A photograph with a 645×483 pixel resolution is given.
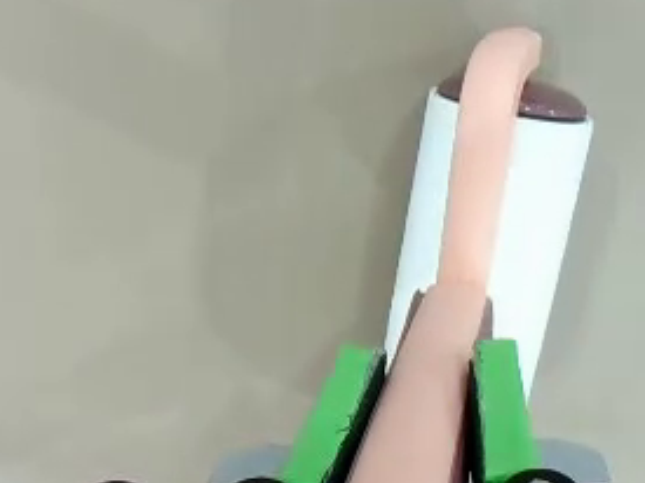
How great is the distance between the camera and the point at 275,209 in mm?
241

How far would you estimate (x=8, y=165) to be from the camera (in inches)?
8.80

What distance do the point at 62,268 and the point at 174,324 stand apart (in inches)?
1.46

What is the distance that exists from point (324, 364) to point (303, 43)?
0.325 feet

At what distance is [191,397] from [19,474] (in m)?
0.065

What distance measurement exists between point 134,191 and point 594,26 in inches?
5.54

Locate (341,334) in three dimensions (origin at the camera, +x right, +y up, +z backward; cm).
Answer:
(0.5, -2.8, -26.0)

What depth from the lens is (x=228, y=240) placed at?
0.243 metres

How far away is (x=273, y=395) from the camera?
0.869 feet

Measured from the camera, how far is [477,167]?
0.606 feet

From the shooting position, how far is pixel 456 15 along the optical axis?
22.8 centimetres

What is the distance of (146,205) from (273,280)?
0.142 feet

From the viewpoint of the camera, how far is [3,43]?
0.211m

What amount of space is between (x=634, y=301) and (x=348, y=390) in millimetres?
162

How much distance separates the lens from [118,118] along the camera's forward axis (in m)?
0.224

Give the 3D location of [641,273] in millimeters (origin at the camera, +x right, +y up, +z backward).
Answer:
(106, -12, -271)

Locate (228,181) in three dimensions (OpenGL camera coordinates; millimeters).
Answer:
(-26, 16, -236)

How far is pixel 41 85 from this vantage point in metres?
0.217
